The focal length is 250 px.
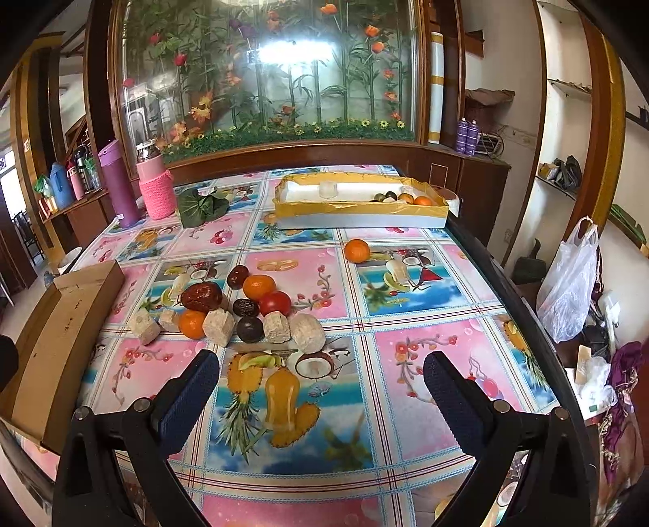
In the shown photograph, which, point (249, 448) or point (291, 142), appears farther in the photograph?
point (291, 142)

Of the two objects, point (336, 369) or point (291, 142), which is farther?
point (291, 142)

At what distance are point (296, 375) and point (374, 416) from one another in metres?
0.074

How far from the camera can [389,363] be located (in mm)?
208

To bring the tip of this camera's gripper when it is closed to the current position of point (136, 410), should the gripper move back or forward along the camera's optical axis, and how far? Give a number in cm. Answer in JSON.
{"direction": "back", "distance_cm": 7.3}

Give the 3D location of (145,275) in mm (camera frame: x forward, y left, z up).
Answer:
(318, 272, 7)

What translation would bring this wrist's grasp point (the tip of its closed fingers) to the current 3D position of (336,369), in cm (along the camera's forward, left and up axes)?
(7.7, -1.2, -4.1)

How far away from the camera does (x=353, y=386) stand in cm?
19.2

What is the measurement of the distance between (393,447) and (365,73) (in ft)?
5.066

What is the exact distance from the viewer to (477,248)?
1.075 ft

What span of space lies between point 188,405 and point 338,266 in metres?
0.261

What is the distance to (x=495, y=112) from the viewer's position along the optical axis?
3.382 feet

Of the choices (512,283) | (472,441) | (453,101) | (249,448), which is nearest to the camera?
(472,441)

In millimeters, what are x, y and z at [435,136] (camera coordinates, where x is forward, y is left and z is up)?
(1272, -730, 913)

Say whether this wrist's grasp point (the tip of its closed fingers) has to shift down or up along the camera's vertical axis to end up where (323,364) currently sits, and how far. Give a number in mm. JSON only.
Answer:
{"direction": "down", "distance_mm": 38}

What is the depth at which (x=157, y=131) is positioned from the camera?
104.9 centimetres

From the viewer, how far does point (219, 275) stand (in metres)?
0.310

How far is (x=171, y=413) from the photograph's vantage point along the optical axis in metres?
0.062

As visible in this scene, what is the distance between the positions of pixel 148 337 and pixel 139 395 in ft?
0.214

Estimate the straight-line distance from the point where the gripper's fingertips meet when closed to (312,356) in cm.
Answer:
9.5

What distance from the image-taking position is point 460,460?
4.96 inches

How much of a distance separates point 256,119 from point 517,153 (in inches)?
61.42

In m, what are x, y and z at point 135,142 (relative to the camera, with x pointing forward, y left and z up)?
(1.047, 1.154, 0.858)

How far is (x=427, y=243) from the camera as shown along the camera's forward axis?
0.354 metres

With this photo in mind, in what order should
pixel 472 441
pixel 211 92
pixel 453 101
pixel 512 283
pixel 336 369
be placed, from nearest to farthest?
pixel 472 441
pixel 336 369
pixel 512 283
pixel 211 92
pixel 453 101

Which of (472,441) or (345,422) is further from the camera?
(345,422)

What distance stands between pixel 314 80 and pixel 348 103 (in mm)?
231
